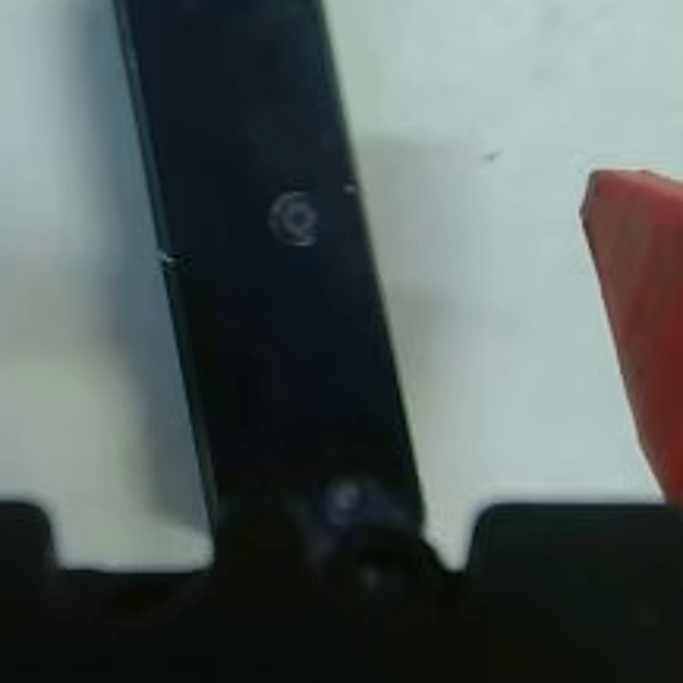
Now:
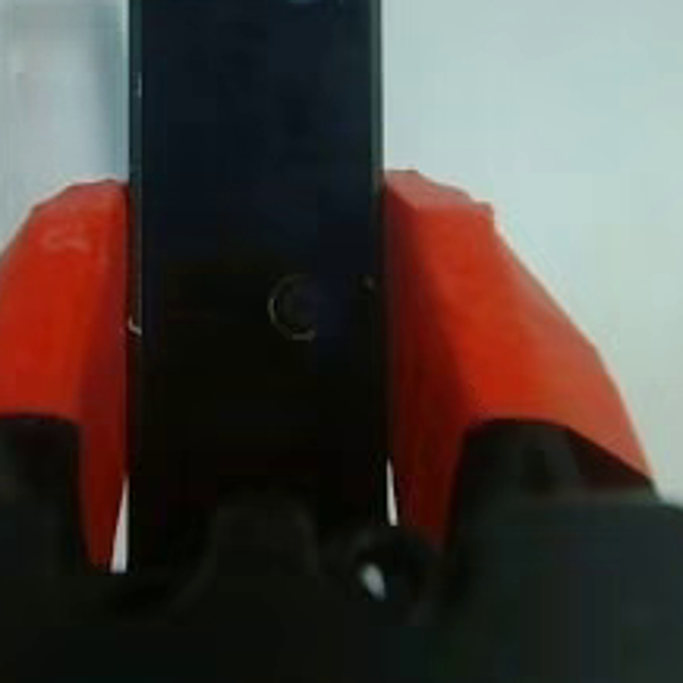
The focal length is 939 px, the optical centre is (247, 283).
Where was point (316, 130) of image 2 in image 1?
moved
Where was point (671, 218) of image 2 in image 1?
out of view
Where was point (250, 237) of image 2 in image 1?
moved
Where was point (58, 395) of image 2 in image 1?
on the gripper
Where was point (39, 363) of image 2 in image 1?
on the gripper
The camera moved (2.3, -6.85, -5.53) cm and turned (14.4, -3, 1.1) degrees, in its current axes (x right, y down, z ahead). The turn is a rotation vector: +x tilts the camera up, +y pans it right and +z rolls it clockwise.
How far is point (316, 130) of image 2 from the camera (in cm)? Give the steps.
Match in image 1: it moved, so can't triangulate
Estimated depth ≈ 11.3 cm
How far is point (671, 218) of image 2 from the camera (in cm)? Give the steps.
Match in image 1: out of view, so can't triangulate
Estimated depth ≈ 22.9 cm
